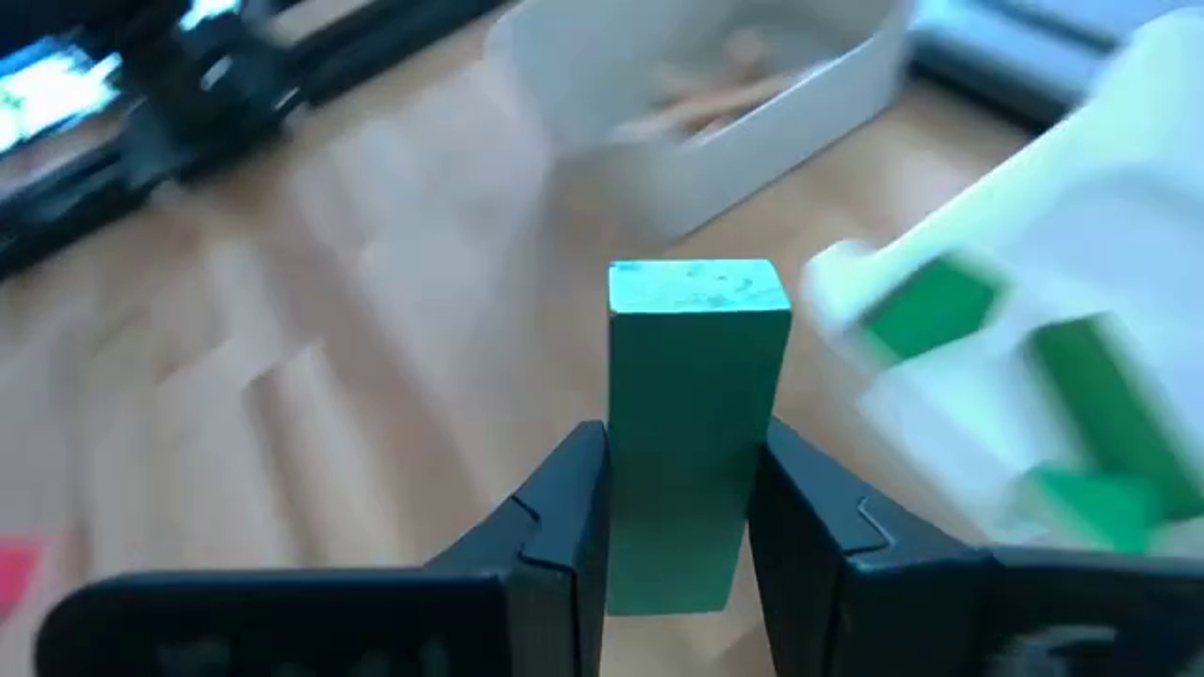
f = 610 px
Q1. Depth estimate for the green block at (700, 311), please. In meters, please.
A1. 0.080 m

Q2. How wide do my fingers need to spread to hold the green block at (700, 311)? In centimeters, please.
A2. 2.3 cm

